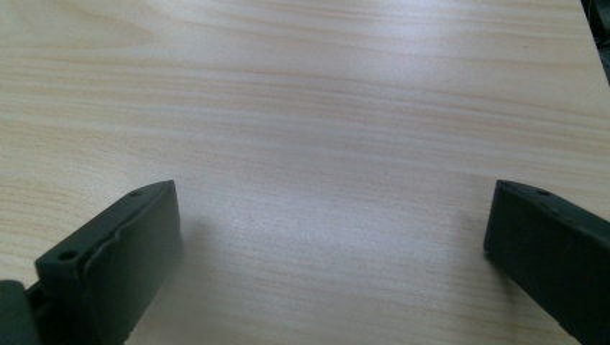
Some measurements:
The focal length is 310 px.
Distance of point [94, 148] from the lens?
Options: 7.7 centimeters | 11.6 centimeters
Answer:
11.6 centimeters
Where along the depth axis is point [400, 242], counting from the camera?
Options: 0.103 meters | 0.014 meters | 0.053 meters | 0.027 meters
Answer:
0.103 meters
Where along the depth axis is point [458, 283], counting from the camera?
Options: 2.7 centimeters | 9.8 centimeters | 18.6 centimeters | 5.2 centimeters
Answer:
9.8 centimeters
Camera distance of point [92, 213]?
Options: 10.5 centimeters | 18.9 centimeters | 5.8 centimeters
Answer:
10.5 centimeters
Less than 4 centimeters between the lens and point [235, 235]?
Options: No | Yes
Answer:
No
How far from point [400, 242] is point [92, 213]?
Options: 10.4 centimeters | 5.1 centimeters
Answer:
10.4 centimeters
